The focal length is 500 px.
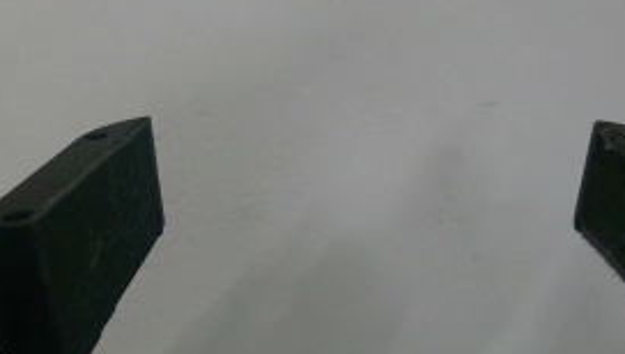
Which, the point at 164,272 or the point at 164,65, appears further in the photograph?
the point at 164,65

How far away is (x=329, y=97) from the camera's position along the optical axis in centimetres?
16.5

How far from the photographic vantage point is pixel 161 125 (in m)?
0.16

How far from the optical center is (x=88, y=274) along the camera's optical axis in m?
0.07

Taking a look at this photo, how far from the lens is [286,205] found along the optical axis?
0.486 feet

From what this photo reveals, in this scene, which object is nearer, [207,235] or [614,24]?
[207,235]

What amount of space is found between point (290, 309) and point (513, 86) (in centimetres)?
10.3

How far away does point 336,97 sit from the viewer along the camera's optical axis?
6.48 inches

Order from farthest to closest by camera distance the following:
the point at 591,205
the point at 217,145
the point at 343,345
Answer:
1. the point at 217,145
2. the point at 343,345
3. the point at 591,205

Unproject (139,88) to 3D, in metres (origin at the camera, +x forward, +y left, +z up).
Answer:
(0.170, 0.058, 0.030)

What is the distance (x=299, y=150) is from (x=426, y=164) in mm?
39

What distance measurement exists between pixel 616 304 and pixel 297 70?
0.12 m

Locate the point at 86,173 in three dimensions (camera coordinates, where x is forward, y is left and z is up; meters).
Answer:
(0.076, 0.033, 0.001)

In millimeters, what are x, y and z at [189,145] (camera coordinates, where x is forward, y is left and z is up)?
(159, 38, 10)

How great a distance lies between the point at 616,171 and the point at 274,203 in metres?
0.09

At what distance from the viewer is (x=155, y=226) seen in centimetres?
9.8

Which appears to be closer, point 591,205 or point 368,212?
point 591,205

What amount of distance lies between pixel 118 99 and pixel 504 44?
13.4cm

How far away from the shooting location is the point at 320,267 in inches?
5.48

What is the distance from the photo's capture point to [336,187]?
0.15 metres

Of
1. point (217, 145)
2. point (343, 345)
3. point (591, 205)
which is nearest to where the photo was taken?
point (591, 205)

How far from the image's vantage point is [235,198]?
0.15 m

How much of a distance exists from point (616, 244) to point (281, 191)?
89 mm
